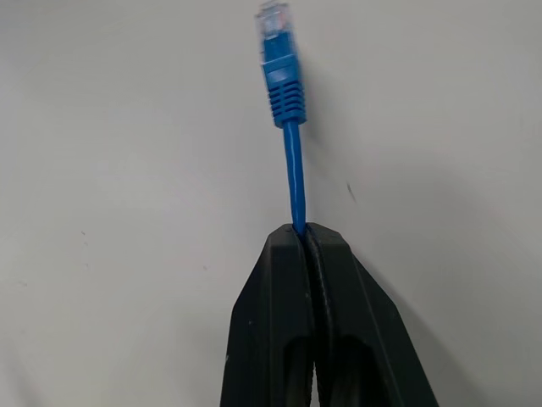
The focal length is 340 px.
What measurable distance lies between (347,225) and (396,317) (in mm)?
44

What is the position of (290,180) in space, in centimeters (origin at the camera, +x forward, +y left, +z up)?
(9.4, -0.7, 0.7)

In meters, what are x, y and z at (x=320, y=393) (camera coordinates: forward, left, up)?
(0.072, -0.012, -0.040)

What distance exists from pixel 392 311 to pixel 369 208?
0.046 meters

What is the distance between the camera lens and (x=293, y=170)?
3.68 inches

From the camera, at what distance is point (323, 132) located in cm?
11.1

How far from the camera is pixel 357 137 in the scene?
0.110 metres

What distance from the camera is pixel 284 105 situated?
95mm

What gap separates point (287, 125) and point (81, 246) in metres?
0.101

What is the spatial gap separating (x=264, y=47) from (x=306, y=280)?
0.071m

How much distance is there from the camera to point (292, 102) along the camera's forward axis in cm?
9.5

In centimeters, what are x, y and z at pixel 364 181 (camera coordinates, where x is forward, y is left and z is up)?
(10.8, -3.2, 0.8)

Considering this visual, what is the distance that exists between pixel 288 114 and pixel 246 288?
0.050 metres

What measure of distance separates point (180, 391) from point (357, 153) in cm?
10.1

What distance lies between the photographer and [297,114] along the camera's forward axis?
0.308 feet

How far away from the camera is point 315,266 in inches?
2.92

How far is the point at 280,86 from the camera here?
0.096 metres

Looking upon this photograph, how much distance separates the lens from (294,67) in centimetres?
9.6
